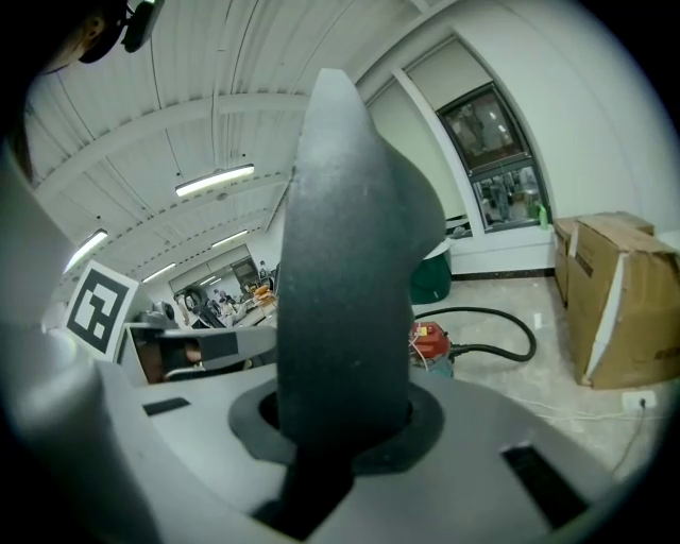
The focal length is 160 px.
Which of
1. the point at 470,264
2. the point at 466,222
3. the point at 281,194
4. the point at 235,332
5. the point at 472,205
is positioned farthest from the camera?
the point at 281,194

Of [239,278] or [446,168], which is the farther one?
[239,278]

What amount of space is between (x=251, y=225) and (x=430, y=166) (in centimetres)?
508.3

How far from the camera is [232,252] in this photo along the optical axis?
5.199 m

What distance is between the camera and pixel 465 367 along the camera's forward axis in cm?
74.8

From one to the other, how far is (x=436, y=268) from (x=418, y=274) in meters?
0.185

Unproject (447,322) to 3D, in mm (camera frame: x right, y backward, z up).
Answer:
(900, -1183, -416)

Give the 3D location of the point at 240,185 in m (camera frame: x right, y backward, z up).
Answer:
(-1.929, -2.540, 1.685)

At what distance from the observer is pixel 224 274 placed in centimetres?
507.2

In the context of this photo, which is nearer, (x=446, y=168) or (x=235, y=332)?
(x=235, y=332)

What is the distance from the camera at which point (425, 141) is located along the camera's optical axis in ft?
4.429

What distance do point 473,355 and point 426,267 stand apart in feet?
2.830

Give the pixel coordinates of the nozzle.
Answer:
(347,266)

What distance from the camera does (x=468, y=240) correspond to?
1479 mm

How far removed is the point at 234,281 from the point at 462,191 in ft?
21.604

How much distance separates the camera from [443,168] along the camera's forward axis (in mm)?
1368

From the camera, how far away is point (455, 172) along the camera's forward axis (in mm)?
1221

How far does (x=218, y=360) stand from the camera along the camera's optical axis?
9.8cm
